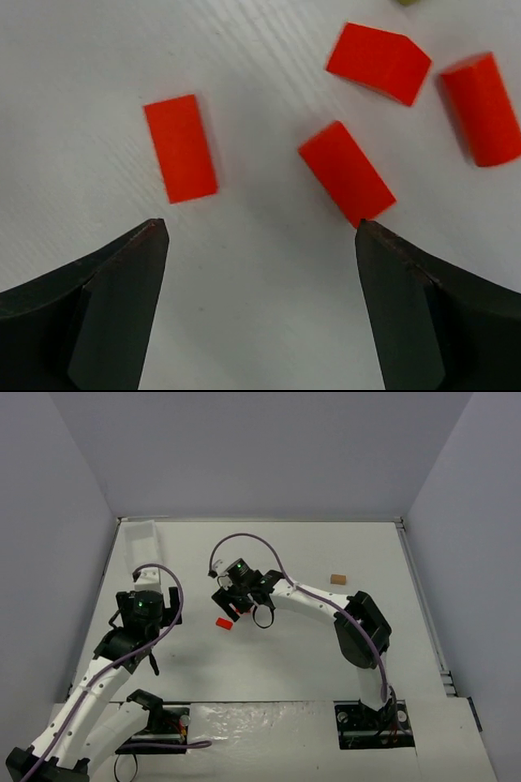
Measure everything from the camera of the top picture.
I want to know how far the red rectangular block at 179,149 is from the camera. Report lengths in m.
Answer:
Roughly 0.204 m.
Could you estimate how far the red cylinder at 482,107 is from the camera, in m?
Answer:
It's about 0.190 m away.
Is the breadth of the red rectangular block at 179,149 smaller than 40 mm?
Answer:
yes
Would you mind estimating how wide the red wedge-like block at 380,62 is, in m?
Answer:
I'd estimate 0.026 m.
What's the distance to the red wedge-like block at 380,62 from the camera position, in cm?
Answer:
I'd estimate 19.1 cm.
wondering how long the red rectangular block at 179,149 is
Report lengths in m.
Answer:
Approximately 0.049 m.
